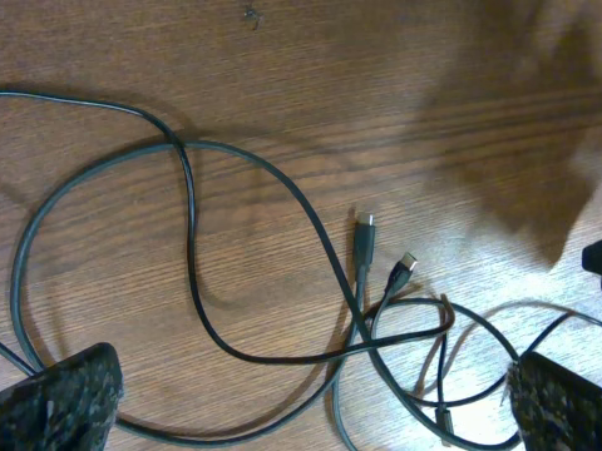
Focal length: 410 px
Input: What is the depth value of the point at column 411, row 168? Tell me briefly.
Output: The camera is 24.3 cm from the point at column 411, row 168.
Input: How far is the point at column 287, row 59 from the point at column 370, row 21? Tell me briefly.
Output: That's roughly 5.4 cm.
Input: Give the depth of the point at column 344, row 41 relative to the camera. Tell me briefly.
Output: Close to 22.6 cm.
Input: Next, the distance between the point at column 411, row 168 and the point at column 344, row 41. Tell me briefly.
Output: Best guess: 8.2 cm.
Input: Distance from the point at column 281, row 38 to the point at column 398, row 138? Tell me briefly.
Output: It comes to 8.6 cm.
